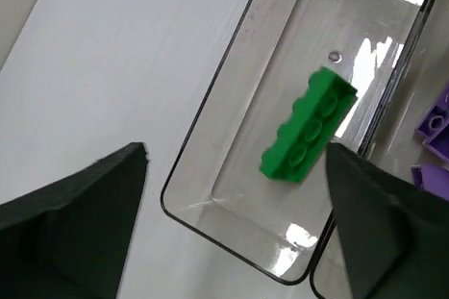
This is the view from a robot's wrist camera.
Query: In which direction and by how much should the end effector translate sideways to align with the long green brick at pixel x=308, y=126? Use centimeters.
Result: right: 4 cm
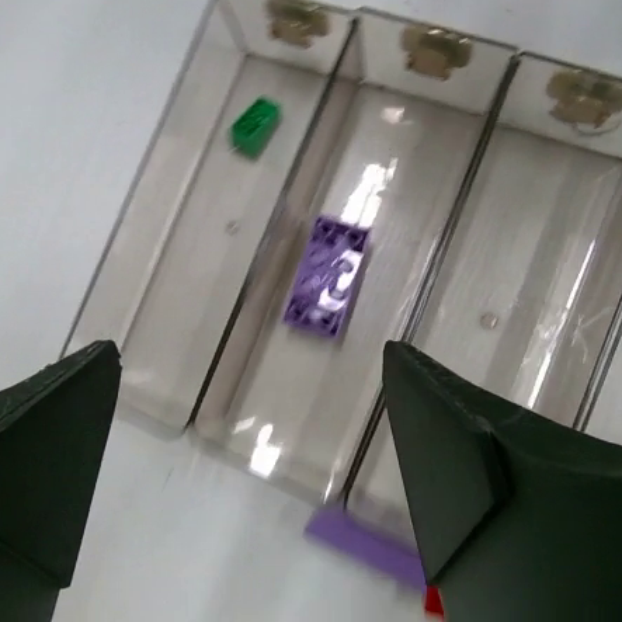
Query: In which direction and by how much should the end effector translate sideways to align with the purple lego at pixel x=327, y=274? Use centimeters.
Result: right: 4 cm
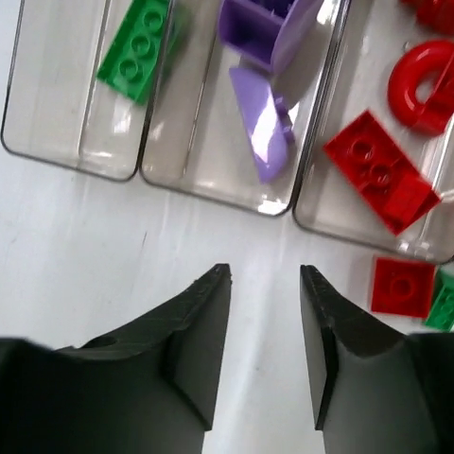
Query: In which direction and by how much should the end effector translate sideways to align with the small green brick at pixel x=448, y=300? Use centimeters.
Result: right: 10 cm
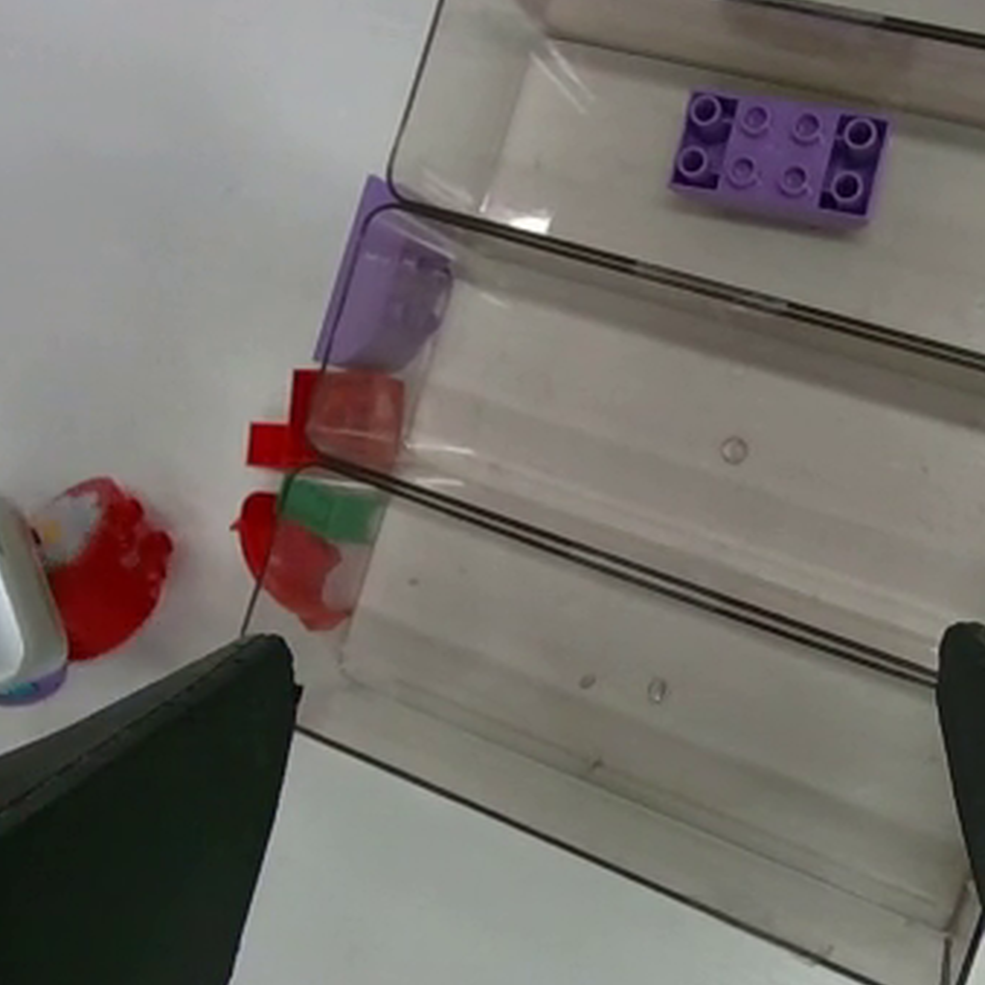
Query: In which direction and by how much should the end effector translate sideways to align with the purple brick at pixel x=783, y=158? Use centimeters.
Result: right: 5 cm
